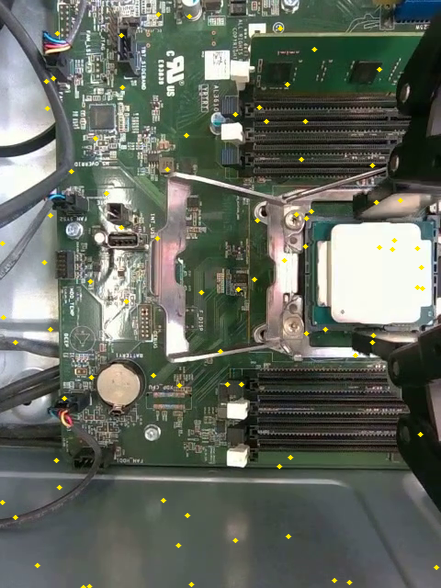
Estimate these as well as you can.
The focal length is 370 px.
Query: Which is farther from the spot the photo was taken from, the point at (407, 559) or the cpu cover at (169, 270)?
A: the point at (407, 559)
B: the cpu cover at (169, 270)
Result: B
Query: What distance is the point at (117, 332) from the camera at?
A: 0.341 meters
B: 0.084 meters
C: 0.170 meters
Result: C
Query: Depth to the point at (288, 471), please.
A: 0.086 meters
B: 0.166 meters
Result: B
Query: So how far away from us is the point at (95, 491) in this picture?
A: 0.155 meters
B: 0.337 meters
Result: A
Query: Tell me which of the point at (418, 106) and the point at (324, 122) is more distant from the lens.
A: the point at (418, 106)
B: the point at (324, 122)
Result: B
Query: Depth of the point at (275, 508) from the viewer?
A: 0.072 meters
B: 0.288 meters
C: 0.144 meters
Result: C
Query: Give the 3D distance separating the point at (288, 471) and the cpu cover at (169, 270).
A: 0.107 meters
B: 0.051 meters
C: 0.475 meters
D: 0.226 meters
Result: A
